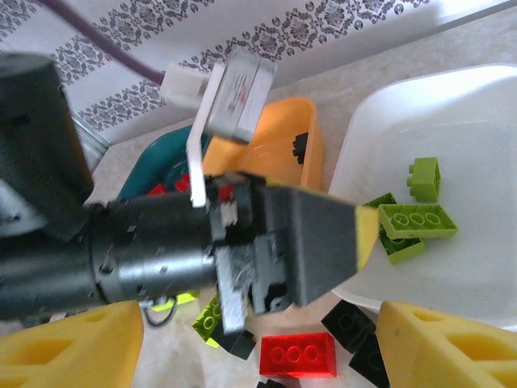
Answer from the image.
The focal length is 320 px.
need the TCP aimed at the red lego at <299, 356>, camera frame up or down?
=> Down
Is the red lego at <299, 356> left or right of the gripper, and by how much? Report lengths in m.
=> 0.034 m to the right
Which way to the orange tray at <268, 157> from the tool tip, left or right?
=> Right
Does the end effector need a leftward or rightward shift to align with the lime green brick at <405, 221>?
=> Right
How much more forward travel do the fingers need to be level with the lime green brick at <405, 221>? Report lengths in m.
=> 0.171 m
